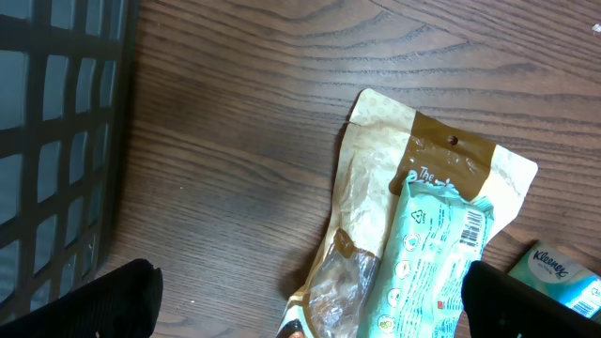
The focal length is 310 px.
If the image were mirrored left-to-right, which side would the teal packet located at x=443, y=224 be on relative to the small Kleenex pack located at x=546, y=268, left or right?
right
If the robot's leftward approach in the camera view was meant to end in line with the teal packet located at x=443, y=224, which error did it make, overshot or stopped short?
overshot
